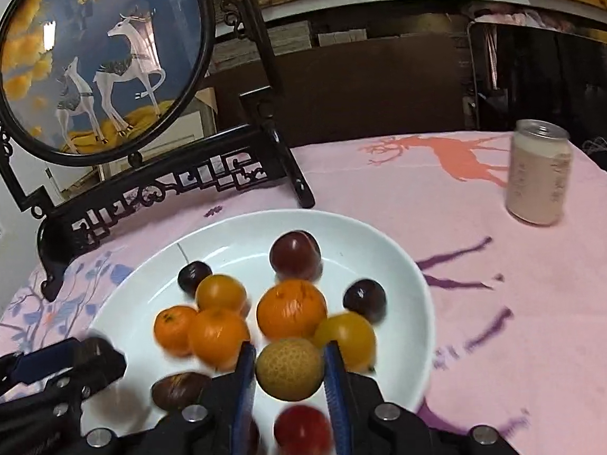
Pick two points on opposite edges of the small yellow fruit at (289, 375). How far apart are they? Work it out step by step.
Actual size: about 2.3 cm
Endpoints: (289, 338), (289, 401)
Size in the image = 401 - 338 = 63 px
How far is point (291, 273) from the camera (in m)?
0.244
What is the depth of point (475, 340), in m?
0.182
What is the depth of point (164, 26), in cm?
27.9
